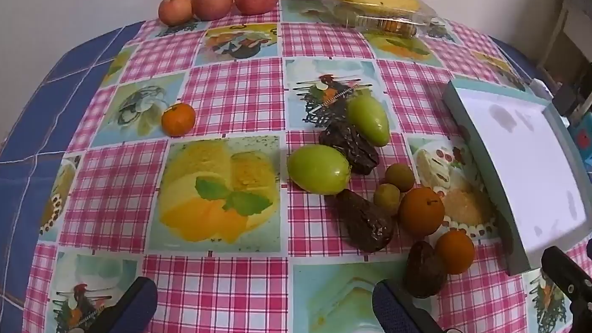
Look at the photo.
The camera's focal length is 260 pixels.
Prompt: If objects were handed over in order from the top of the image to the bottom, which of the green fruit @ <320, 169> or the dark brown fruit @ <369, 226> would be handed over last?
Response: The dark brown fruit.

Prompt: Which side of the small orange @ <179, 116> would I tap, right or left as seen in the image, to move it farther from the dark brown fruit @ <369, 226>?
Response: Right.

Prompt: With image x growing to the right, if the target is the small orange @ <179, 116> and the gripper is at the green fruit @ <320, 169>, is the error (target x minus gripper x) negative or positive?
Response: Negative.

